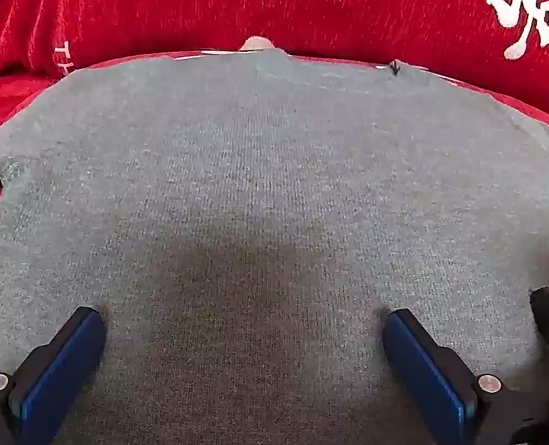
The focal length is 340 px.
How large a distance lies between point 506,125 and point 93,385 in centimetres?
32.7

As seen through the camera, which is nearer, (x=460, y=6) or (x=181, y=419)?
(x=181, y=419)

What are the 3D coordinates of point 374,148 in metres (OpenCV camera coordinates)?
(0.058, -0.042, 0.187)

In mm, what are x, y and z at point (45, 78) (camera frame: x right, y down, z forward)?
(-301, -192, 344)

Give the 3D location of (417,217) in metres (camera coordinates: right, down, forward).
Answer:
(0.068, -0.002, 0.150)

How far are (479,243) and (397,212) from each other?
0.045 meters

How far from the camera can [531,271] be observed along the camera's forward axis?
130 mm

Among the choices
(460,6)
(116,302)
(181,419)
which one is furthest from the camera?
(460,6)

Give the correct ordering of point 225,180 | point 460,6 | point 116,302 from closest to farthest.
1. point 116,302
2. point 225,180
3. point 460,6

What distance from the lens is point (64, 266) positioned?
11.5cm

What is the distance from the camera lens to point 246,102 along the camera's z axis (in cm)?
21.5

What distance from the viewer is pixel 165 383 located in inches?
3.65

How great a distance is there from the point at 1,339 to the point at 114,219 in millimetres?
71

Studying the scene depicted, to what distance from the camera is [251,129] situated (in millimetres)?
190

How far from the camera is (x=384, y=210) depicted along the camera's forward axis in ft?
0.495

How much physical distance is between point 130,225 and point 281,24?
27.6 cm

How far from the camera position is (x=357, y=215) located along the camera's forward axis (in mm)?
147

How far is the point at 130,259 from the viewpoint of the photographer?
12.2 cm

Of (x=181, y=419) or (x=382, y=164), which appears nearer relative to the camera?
(x=181, y=419)

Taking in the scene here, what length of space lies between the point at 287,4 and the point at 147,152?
0.228 m

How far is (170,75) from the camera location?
242 millimetres

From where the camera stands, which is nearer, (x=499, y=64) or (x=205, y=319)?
(x=205, y=319)

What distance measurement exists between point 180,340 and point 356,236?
8.1 cm
